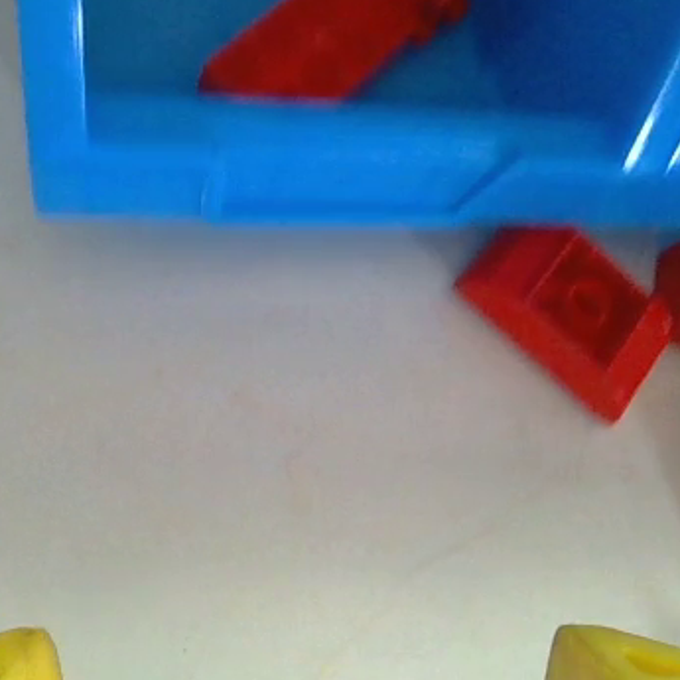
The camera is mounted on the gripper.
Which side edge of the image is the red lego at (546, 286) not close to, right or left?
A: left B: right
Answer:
A
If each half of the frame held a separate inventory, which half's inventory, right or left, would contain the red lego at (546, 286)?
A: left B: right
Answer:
B
